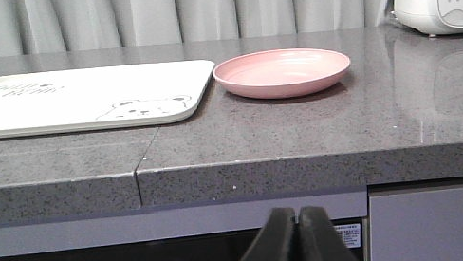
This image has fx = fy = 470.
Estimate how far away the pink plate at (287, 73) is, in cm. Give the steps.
Real span ~ 19.0 cm
Edges: (215, 77), (346, 70)
Span in the image = sqrt((346 - 215)**2 + (77 - 70)**2) = 131 px
Depth = focal length * real span / span in the image = 470 * 19.0 / 131 = 68.2 cm
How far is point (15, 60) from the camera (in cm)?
99.8
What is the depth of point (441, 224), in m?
0.514
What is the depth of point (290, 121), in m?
0.546
